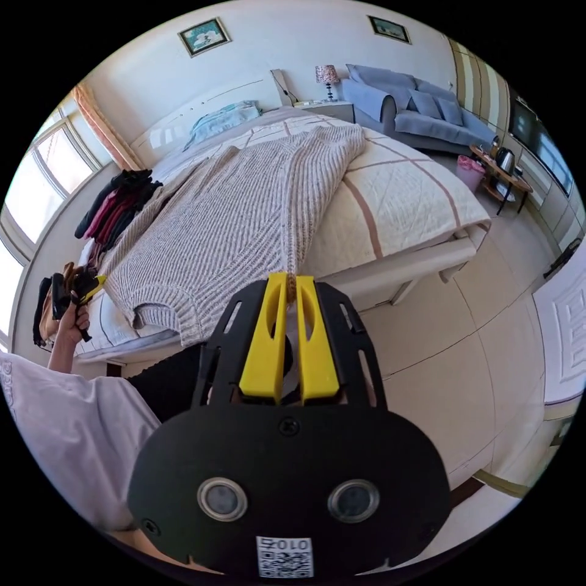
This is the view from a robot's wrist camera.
**Question:** Tell me by how much the point at <178, 346> is farther from the camera than the point at <371, 255>. Use centimeters.
**Answer:** 14.7 cm

**Question:** Of the two, the point at <364, 285> and the bed located at <415, 213>, which one is farther back?
**Answer:** the point at <364, 285>

**Question:** Which one's nearer, the point at <332, 351> or the point at <143, 248>?
**Answer:** the point at <332, 351>

**Question:** Based on this photo, what's the distance between the bed located at <415, 213> and the point at <143, 248>? Use centimeters.
**Answer:** 59.2 cm

**Question:** Distance from camera to the point at <315, 387>: does it exceed 11 cm?
**Answer:** no

**Question:** Where along the depth axis is the point at <340, 269>, counting from the camera? Use centimeters.
**Answer:** 25.5 cm

**Question:** What distance separates the point at <332, 351> from the point at <340, 269>? Use centimeters.
**Answer:** 20.3 cm

